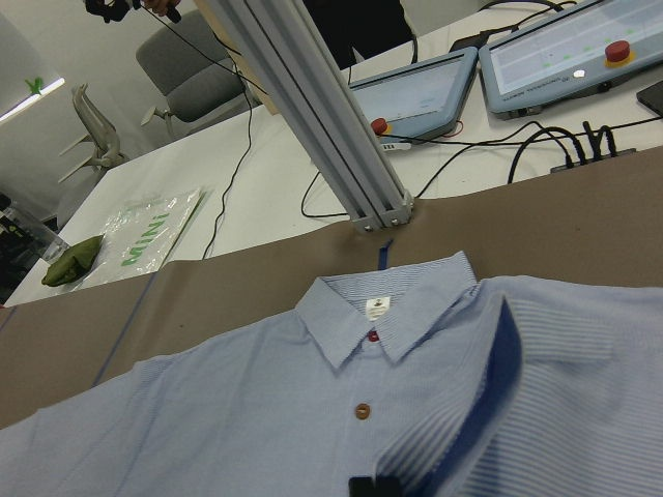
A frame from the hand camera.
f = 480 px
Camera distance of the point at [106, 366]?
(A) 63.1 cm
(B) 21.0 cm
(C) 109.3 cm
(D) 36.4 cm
(A)
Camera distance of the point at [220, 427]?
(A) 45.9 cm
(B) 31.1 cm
(A)
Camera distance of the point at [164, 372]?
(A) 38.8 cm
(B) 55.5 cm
(B)
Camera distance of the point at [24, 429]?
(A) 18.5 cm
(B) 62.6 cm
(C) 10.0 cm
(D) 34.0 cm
(B)
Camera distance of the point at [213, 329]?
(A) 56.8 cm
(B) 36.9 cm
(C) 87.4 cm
(A)
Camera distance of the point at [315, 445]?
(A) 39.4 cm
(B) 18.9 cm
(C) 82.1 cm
(A)
